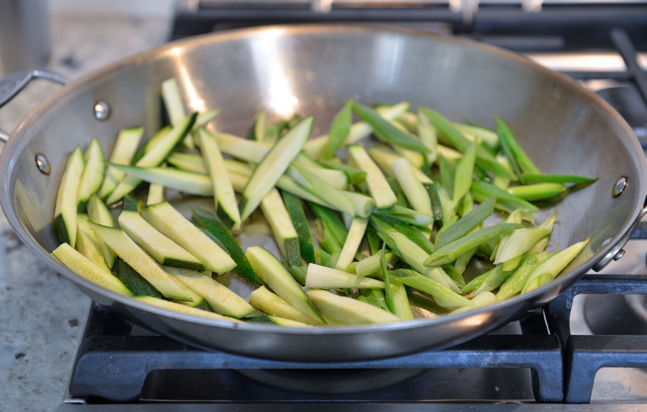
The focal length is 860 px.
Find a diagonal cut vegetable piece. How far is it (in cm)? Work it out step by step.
Pixel: (274, 165)
Endpoints: (241, 218), (312, 116)
Size in pixels = sqrt((312 - 241)**2 + (218 - 116)**2) = 124 px
Real size ~ 7.2 cm
Distance = focal length * real size / size in pixels = 860 * 7.2 / 124 = 49.9 cm
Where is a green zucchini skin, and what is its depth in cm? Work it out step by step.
Pixel: (226, 243)
Endpoints: (196, 207), (259, 284)
Size in pixels = sqrt((259 - 196)**2 + (284 - 207)**2) = 99 px
Real size ~ 5.2 cm
Distance = focal length * real size / size in pixels = 860 * 5.2 / 99 = 45.2 cm
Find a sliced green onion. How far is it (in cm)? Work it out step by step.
Pixel: (467, 244)
Endpoints: (424, 264), (520, 224)
Size in pixels = sqrt((520 - 424)**2 + (264 - 224)**2) = 104 px
Real size ~ 5.2 cm
Distance = focal length * real size / size in pixels = 860 * 5.2 / 104 = 43.0 cm
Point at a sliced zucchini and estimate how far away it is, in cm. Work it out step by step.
Pixel: (183, 309)
Endpoints: (134, 297), (238, 322)
Size in pixels = sqrt((238 - 134)**2 + (322 - 297)**2) = 107 px
Real size ~ 4.9 cm
Distance = focal length * real size / size in pixels = 860 * 4.9 / 107 = 39.4 cm
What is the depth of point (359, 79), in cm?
57.3
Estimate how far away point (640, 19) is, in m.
0.65
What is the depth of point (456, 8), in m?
0.66
